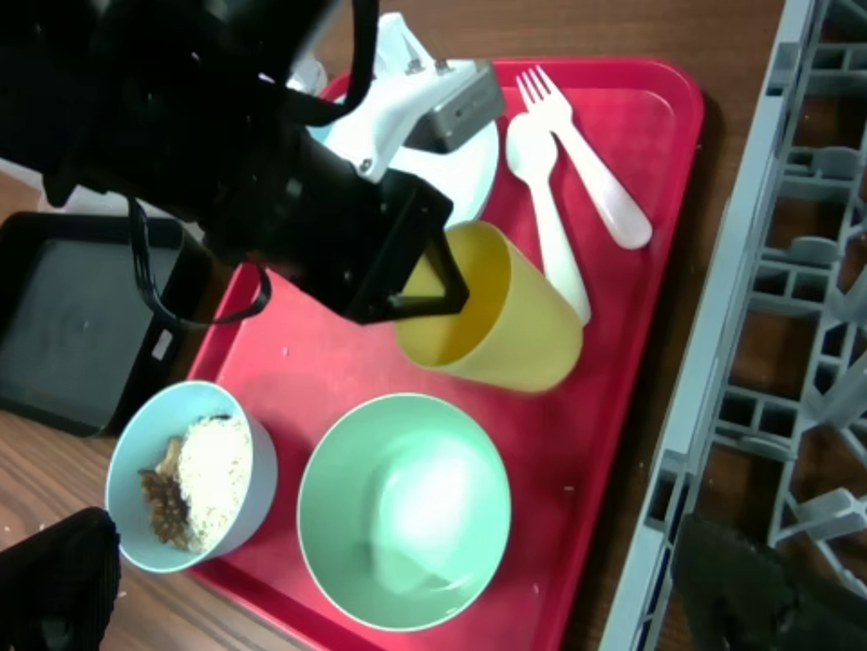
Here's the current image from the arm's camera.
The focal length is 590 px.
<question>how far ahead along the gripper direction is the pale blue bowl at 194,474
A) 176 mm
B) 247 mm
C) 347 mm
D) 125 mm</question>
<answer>B</answer>
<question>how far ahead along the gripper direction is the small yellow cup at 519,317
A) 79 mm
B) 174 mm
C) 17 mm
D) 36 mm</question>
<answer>B</answer>
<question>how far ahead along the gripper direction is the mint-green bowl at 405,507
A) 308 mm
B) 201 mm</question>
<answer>B</answer>
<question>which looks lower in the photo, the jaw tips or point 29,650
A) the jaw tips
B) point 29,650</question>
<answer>B</answer>
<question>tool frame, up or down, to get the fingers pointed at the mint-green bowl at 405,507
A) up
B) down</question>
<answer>B</answer>
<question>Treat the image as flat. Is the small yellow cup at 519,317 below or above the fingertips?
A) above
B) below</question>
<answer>A</answer>
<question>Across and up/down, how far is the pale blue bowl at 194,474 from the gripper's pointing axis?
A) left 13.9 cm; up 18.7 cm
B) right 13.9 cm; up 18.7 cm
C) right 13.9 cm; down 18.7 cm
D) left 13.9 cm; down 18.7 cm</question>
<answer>D</answer>
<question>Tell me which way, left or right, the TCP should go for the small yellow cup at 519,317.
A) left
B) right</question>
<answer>B</answer>
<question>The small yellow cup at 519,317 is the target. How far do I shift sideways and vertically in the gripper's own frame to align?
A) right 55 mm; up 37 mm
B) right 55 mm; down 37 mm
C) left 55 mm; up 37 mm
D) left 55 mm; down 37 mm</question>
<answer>B</answer>
